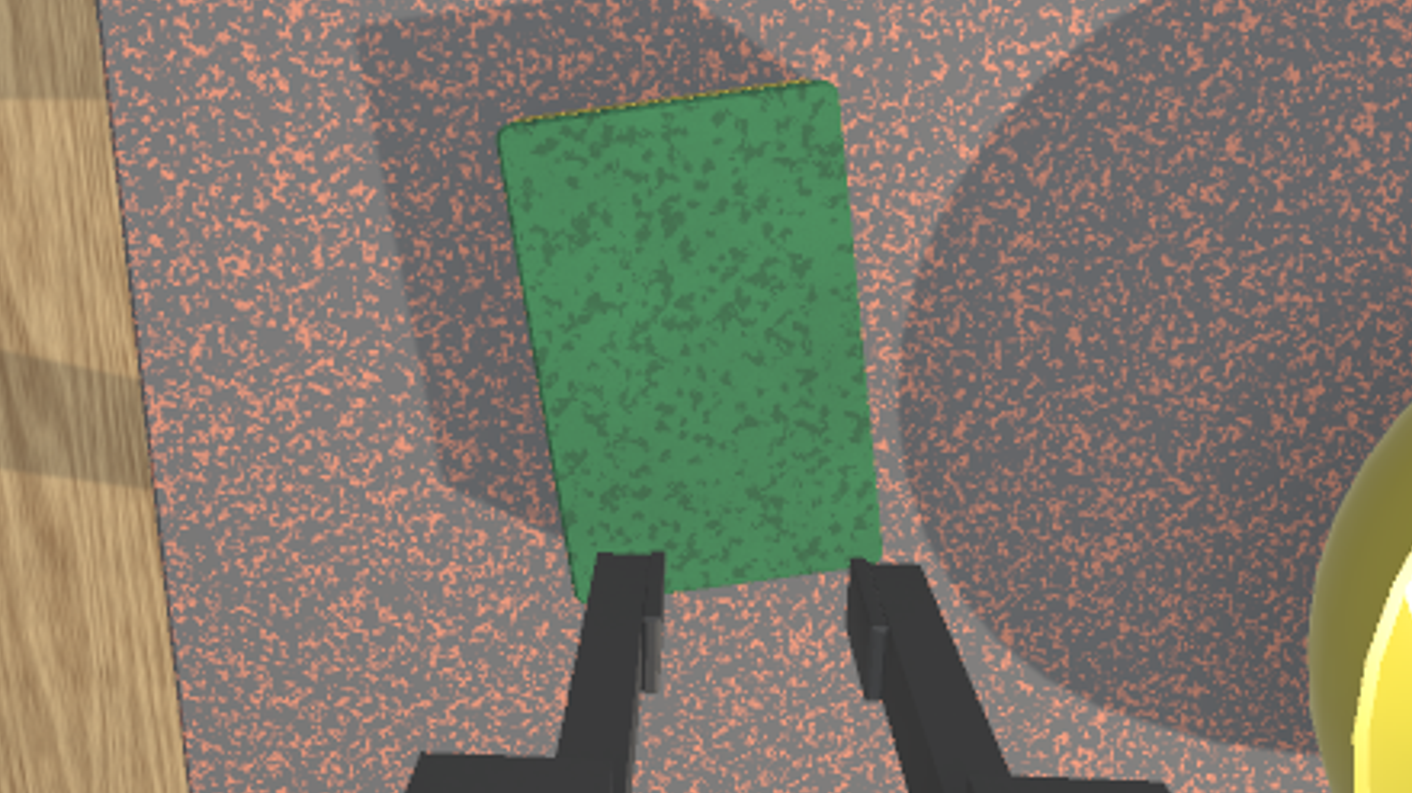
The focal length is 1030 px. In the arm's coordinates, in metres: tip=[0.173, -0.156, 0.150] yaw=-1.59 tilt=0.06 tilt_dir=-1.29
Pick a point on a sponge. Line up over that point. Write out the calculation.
Sponge: at (697, 332)
Where the gripper would land: (711, 385)
Gap right in the picture ≈ -0.003 m
Gap up in the picture ≈ 0.012 m
Picture right, in the arm's axes = (cos(yaw), sin(yaw)) = (cos(-1.59), sin(-1.59)) = (-0.019, -1.000)
Picture up, in the arm's axes = (-sin(yaw), cos(yaw)) = (1.000, -0.019)
Move = gap right · picture right + gap up · picture up = -0.003 · (-0.019, -1.000) + 0.012 · (1.000, -0.019) = (0.012, 0.003) m
Target = tip + move = (0.173, -0.156) + (0.012, 0.003) = (0.185, -0.153) m
Length of the move = √(0.012² + 0.003²) = 0.012 m
Lined up to begin with (within 0.02 m)? 0.012 < 0.02, so yes
